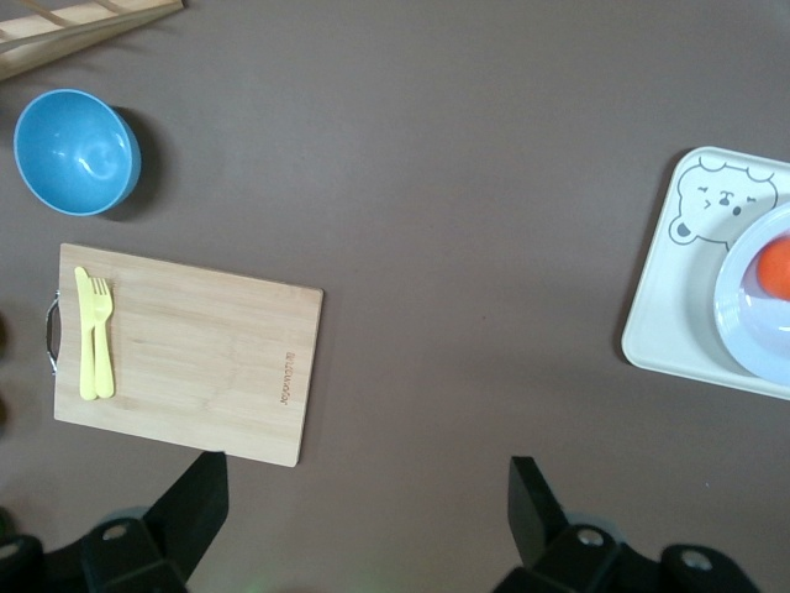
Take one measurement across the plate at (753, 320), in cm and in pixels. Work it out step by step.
Physical size ≈ 17.6 cm
Edges: (751, 226), (751, 371)
Apparent size = 371 - 226 = 145 px
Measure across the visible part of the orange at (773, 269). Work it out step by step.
Physical size ≈ 6.3 cm
Edges: (773, 241), (773, 295)
Apparent size = 295 - 241 = 54 px
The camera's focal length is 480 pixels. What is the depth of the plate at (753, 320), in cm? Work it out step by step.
Depth = focal length · physical size / apparent size = 480 · 17.6 / 145 = 58.3 cm
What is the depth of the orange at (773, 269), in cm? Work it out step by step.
Depth = focal length · physical size / apparent size = 480 · 6.3 / 54 = 56.0 cm
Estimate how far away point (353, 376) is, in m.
0.615
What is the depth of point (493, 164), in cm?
56.3
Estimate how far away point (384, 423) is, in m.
0.624
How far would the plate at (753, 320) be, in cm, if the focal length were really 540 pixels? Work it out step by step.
Depth = focal length · physical size / apparent size = 540 · 17.6 / 145 = 65.5 cm
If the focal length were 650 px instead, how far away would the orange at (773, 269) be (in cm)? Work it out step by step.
Depth = focal length · physical size / apparent size = 650 · 6.3 / 54 = 75.8 cm
